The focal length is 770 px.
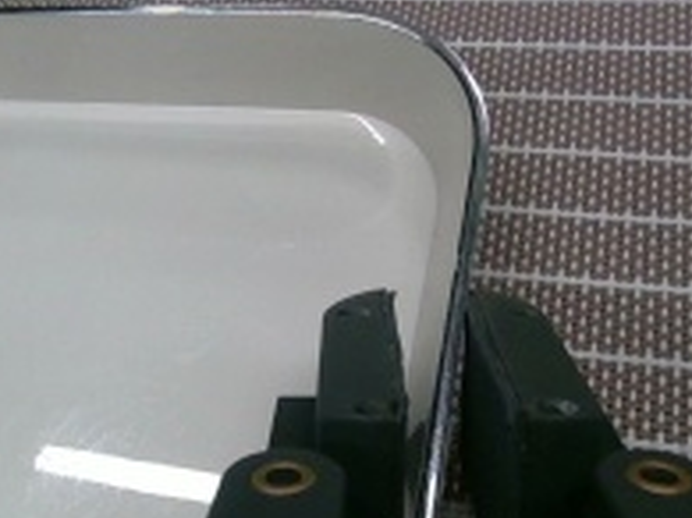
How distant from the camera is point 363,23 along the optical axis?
13.1 centimetres

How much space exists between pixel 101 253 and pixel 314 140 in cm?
4.3

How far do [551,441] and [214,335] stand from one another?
6.2 cm

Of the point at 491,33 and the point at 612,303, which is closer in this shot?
the point at 612,303

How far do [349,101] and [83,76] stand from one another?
5.8 cm

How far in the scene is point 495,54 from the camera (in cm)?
14.8

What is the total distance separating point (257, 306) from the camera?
0.395 feet

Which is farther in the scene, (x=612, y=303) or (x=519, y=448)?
(x=612, y=303)

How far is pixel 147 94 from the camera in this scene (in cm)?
16.1

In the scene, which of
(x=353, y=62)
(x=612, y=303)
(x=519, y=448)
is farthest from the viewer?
(x=353, y=62)

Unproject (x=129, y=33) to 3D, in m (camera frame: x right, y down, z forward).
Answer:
(-0.041, -0.043, 0.151)

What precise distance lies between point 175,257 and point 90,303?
0.053 ft

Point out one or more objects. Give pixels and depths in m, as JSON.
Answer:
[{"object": "tray", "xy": [55, 274], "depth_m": 0.136}]

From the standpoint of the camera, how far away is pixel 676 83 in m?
0.136

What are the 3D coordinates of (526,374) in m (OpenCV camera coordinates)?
(0.019, 0.012, 0.078)

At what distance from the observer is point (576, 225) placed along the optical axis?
0.412 ft

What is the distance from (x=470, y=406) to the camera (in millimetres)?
86

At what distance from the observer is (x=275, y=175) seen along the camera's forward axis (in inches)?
5.53
